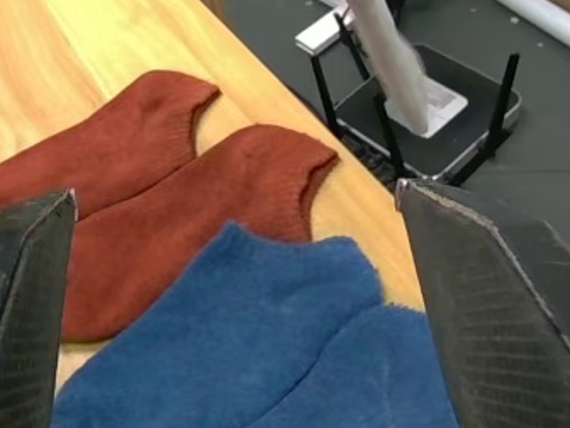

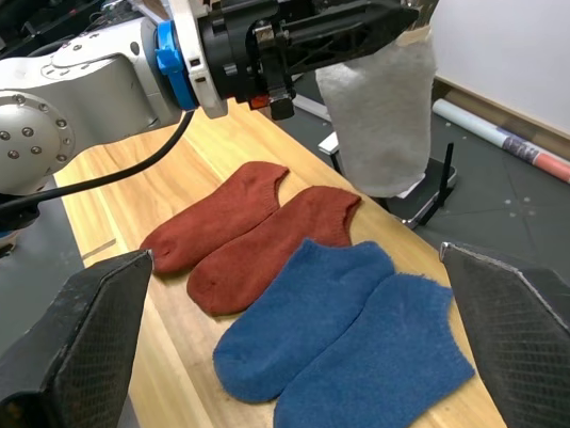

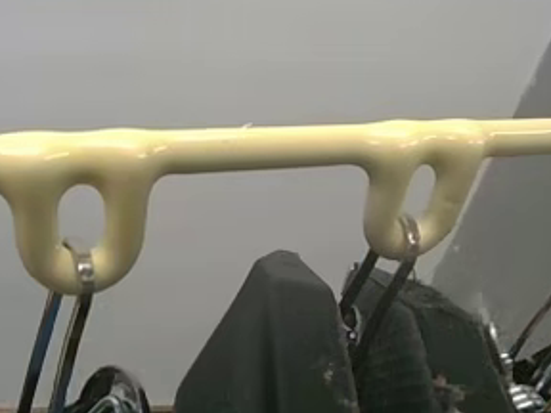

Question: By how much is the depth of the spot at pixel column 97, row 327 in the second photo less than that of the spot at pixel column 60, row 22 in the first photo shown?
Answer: 45.4 cm

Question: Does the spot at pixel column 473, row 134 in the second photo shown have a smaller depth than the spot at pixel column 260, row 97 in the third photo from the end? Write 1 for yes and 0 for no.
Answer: 0

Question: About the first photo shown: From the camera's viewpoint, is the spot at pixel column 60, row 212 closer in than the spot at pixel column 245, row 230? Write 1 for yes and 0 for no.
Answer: 1

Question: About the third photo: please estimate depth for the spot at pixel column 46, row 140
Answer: 8.6 cm

